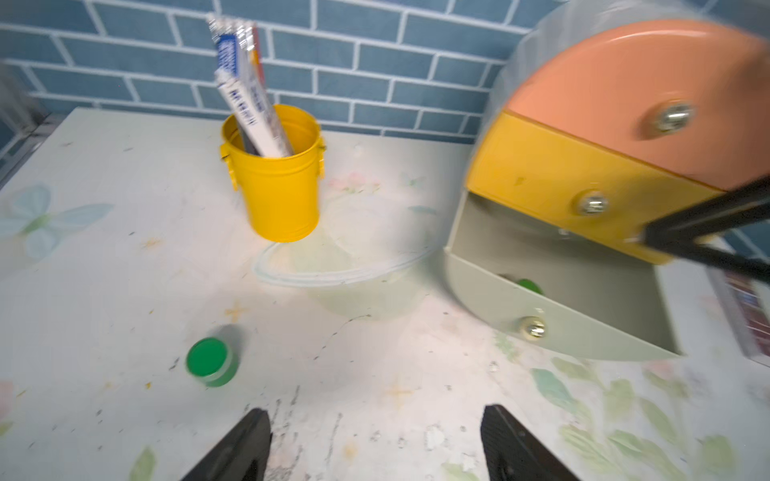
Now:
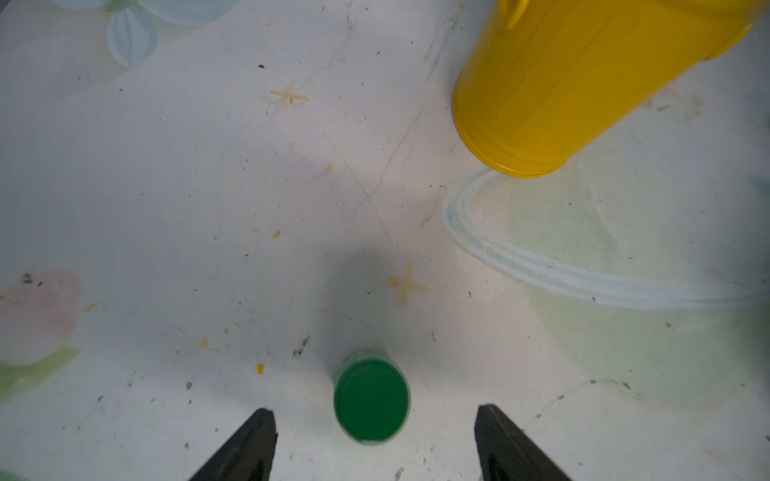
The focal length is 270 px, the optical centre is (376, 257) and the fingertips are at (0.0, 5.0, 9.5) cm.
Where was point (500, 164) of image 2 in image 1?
[280, 239]
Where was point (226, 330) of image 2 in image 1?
[122, 372]
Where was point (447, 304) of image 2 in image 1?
[262, 312]
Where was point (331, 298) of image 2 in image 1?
[190, 333]
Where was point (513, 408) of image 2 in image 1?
[309, 349]
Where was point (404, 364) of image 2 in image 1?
[240, 350]
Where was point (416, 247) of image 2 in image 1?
[239, 291]
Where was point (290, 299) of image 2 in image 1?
[163, 342]
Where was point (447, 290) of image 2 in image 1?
[261, 305]
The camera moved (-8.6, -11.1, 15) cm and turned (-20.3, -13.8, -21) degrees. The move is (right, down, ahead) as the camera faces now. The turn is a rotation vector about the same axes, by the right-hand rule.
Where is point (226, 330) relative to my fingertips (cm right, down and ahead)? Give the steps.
Same point in image 1: (122, 372)
Lens distortion: small
With the camera's turn undone = (122, 372) rotated by (20.3, 13.8, 21) degrees = (224, 194)
Shift in y = 194 - 330 = -136 px
Pixels from centre = 194 - 257 = -63 px
Depth = (focal length * move down - pixels from centre * move ahead) / shift = (270 * (-11.1) - (-63) * 15) / (-136) = (-2997 - (-945)) / (-136) = -2052 / (-136) = 15.1 cm
Right of the camera ~ -8.4 cm
Down from the camera ~ 3.8 cm
From the fingertips = (right, down, depth) - fingertips = (-8.4, 3.8, 15.1) - (0.0, 5.0, 9.5) = (-8.4, -1.2, 5.6) cm
Between the fingers? no
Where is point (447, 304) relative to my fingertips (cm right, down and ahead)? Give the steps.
Same point in image 1: (262, 312)
Lens distortion: small
With the camera's turn undone = (262, 312) rotated by (20.3, 13.8, 21) degrees = (337, 186)
Shift in y = 186 - 304 = -118 px
Pixels from centre = 186 - 257 = -71 px
Depth = (focal length * move down - pixels from centre * move ahead) / shift = (270 * (-11.1) - (-71) * 15) / (-118) = (-2997 - (-1065)) / (-118) = -1932 / (-118) = 16.4 cm
Right of the camera ~ 4.3 cm
Down from the camera ~ 2.7 cm
From the fingertips = (right, down, depth) - fingertips = (4.3, 2.7, 16.4) - (0.0, 5.0, 9.5) = (4.3, -2.3, 6.9) cm
Between the fingers? no
